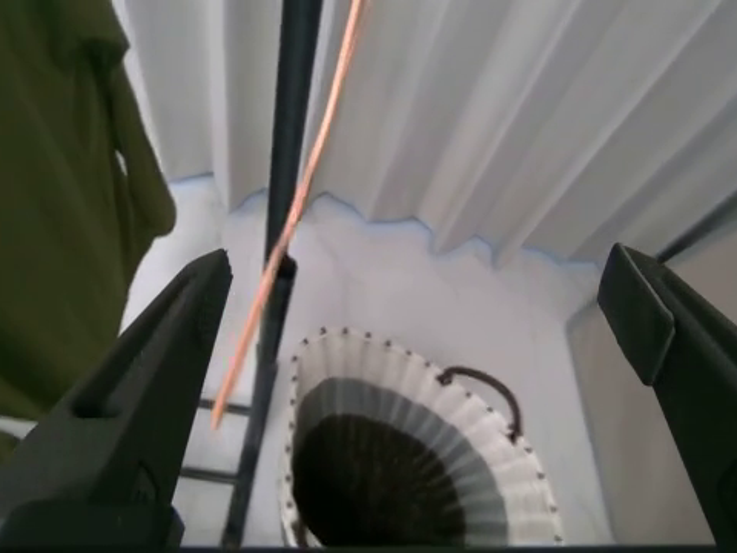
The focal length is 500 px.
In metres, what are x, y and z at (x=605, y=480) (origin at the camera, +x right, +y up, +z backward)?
(0.573, -0.491, -1.176)

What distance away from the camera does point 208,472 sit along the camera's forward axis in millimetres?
999

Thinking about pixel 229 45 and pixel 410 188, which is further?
pixel 410 188

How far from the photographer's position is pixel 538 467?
2.302 feet

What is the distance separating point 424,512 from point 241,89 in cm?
93.5

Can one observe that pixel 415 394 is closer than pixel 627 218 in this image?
Yes

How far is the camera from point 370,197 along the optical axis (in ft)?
4.253

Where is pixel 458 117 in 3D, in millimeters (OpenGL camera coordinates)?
(197, 348, -1081)

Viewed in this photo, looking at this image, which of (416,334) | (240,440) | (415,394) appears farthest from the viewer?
(416,334)

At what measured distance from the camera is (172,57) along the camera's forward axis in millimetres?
1017

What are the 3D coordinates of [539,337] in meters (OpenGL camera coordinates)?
(0.475, -0.167, -1.365)

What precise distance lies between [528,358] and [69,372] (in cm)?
110.6

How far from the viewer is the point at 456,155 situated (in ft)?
3.826

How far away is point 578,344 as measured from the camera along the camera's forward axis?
136.4 cm

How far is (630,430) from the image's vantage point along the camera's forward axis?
114.4 cm

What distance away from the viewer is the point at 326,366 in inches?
32.34

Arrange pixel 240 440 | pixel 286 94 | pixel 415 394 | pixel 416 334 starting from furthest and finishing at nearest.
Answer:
pixel 416 334 → pixel 240 440 → pixel 415 394 → pixel 286 94

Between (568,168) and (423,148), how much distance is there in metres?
0.332

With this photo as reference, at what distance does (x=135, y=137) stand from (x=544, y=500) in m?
0.721

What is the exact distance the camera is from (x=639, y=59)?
0.869 metres

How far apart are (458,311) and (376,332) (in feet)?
0.807

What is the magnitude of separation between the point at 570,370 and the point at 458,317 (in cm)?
34.4

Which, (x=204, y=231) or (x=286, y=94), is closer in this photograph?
(x=286, y=94)
